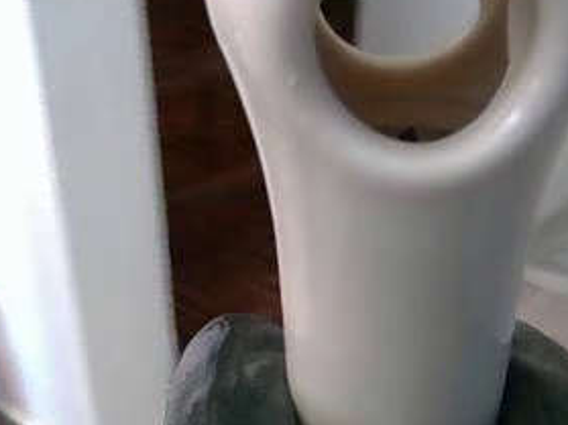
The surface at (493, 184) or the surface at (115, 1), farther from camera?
Looks like the surface at (115, 1).
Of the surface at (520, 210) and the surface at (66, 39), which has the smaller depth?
That's the surface at (520, 210).
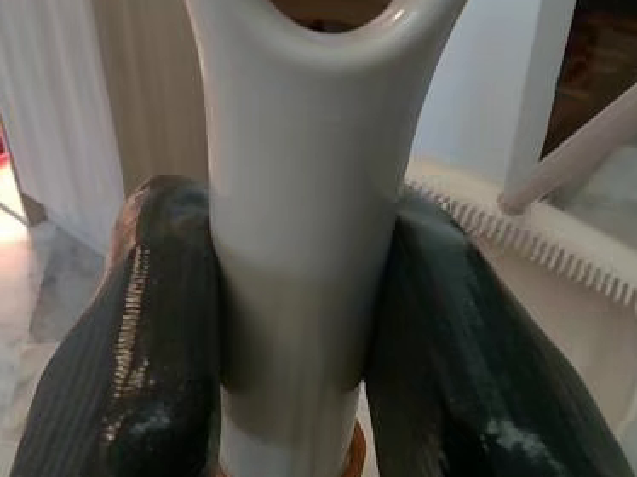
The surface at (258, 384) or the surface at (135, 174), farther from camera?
Looks like the surface at (135, 174).
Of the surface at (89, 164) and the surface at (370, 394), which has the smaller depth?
That's the surface at (370, 394).
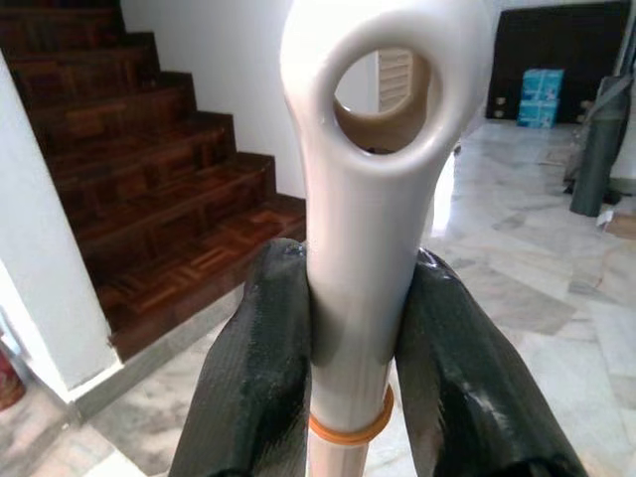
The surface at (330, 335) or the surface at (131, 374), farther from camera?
Looks like the surface at (131, 374).
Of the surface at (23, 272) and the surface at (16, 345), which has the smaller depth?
That's the surface at (23, 272).
